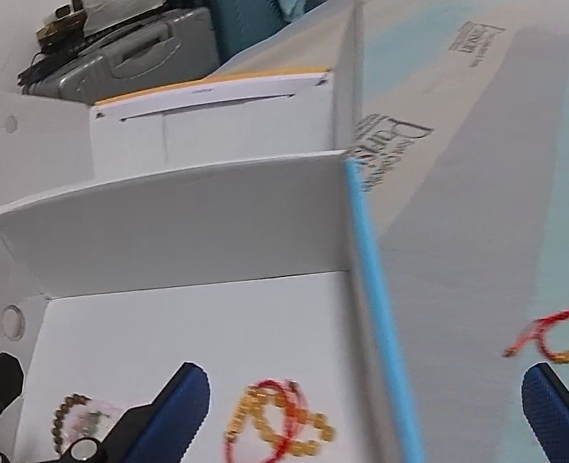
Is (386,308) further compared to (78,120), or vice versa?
(78,120)

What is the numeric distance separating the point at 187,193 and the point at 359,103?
0.451ft

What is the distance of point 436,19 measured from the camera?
85.7 centimetres

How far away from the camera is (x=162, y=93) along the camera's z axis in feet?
1.58

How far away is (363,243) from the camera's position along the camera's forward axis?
0.20m

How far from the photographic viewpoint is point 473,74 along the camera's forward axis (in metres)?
0.66

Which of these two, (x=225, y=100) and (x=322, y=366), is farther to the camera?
(x=225, y=100)

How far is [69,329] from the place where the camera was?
336 millimetres

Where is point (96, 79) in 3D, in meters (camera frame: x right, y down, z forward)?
(-0.384, -0.297, 0.664)

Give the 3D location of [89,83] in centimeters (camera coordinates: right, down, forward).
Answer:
(-39.2, -28.7, 65.5)

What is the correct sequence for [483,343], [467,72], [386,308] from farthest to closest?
1. [467,72]
2. [483,343]
3. [386,308]

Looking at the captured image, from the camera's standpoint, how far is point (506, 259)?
31.7cm

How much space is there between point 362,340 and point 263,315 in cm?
8.4

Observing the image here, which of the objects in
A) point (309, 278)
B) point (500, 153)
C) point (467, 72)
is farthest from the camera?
point (467, 72)

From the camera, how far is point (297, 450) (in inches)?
9.01

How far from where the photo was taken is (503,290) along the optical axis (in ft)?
0.96

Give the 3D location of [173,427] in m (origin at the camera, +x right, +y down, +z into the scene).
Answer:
(-0.031, 0.049, 0.089)

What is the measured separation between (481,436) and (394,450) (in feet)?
0.35

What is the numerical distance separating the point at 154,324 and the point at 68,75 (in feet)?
1.86

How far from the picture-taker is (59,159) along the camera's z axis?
0.42m

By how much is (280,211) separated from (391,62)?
57.0 centimetres

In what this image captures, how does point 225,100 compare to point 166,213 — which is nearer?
point 166,213

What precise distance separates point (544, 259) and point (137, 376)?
1.249 feet
